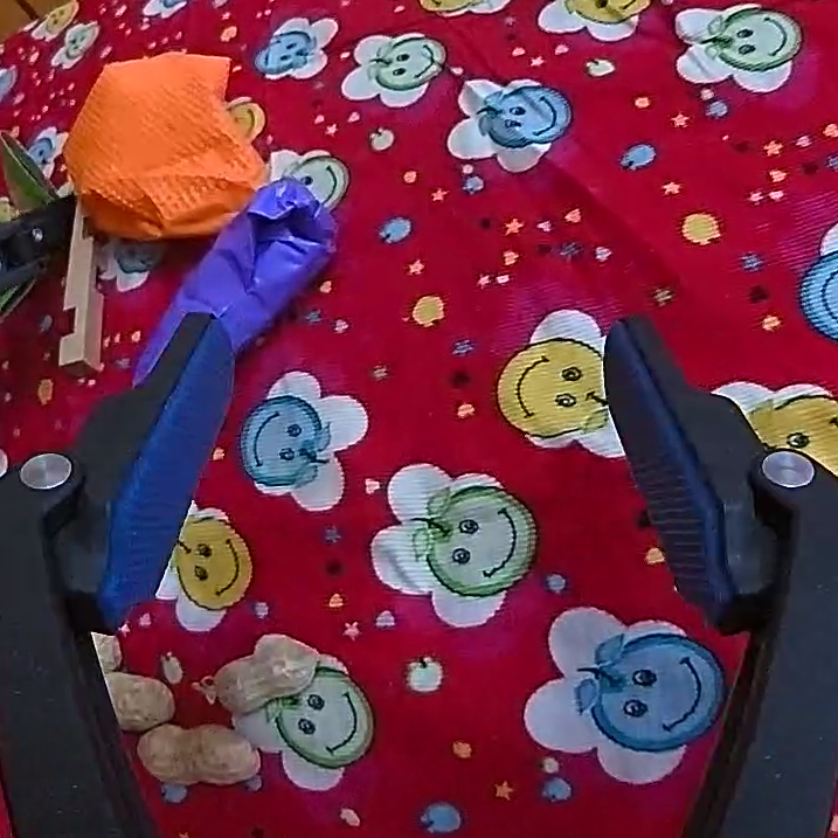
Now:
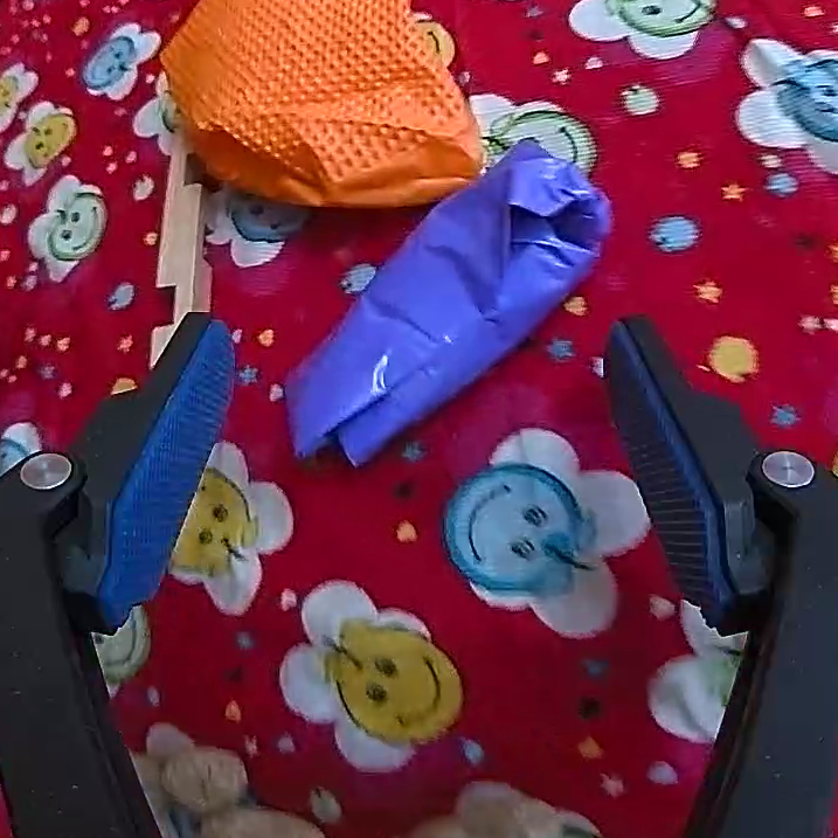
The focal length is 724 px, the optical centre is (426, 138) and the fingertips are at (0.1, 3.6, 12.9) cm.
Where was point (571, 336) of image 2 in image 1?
[319, 307]
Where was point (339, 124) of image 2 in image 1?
[168, 180]
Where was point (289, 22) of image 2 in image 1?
[139, 114]
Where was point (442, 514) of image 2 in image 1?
[237, 437]
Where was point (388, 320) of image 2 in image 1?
[192, 304]
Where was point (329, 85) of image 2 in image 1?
[164, 155]
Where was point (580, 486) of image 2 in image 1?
[321, 407]
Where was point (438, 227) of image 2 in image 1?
[222, 237]
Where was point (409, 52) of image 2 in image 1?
[216, 126]
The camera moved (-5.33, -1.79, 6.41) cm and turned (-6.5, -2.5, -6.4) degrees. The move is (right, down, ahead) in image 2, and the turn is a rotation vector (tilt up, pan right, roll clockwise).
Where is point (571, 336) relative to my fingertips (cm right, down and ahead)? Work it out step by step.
Match in image 1: (319, 307)
Lens distortion: small
Without the rotation = (319, 307) rotated by (6.5, 2.5, 6.4) degrees = (340, 211)
Shift in x = 340 - 571 = -231 px
Pixels from centre = 340 - 426 = -86 px
Depth = (focal length * move right - pixels from centre * move ahead) / shift = (724 * (-5.33) - (-86) * 6.41) / (-231) = (-3858.92 - (-551.26)) / (-231) = -3307.66 / (-231) = 14.3 cm
Right of the camera ≈ 3.0 cm
Down from the camera ≈ 4.1 cm
Offset = (right, down, depth) - fingertips = (3.0, 4.1, 14.3) - (0.1, 3.6, 12.9) = (2.9, 0.5, 1.4) cm
If I closed now, would that point be between the fingertips? maybe
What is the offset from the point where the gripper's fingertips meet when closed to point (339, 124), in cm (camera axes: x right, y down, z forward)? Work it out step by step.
Match in image 1: (168, 180)
Lens distortion: too large to triangulate
Estimated depth ≈ 16.3 cm
Right of the camera = (x - centre x) * depth / focal length = (339 - 426) * 16.3 / 724 = -2.0 cm
Down from the camera = (y - centre y) * depth / focal length = (124 - 138) * 16.3 / 724 = -0.3 cm
Offset = (right, down, depth) - fingertips = (-2.0, -0.3, 16.3) - (0.1, 3.6, 12.9) = (-2.1, -3.9, 3.4) cm
If I closed now, would that point be between the fingertips? no
